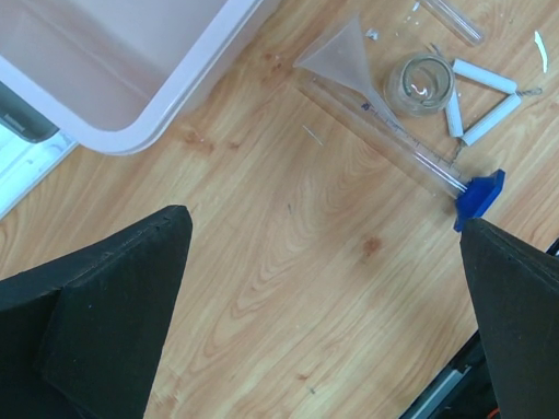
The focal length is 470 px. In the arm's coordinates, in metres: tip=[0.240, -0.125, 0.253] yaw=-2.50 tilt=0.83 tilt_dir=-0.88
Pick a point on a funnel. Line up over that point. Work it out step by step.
Funnel: at (335, 58)
Spot straight below the gripper: (343, 170)
Error right in the picture: about -0.007 m
Error up in the picture: about 0.084 m
Picture right, in the arm's axes = (cos(yaw), sin(yaw)) = (cos(-2.50), sin(-2.50)) = (-0.801, -0.598)
Picture up, in the arm's axes = (-sin(yaw), cos(yaw)) = (0.598, -0.801)
Move = error right * picture right + error up * picture up = -0.007 * (-0.801, -0.598) + 0.084 * (0.598, -0.801) = (0.056, -0.063) m
New position = tip + move = (0.240, -0.125) + (0.056, -0.063) = (0.296, -0.188) m
Distance to move = sqrt(0.056^2 + (-0.063)^2) = 0.084 m
Already lined up (within 0.02 m)? 0.084 >= 0.02, so no
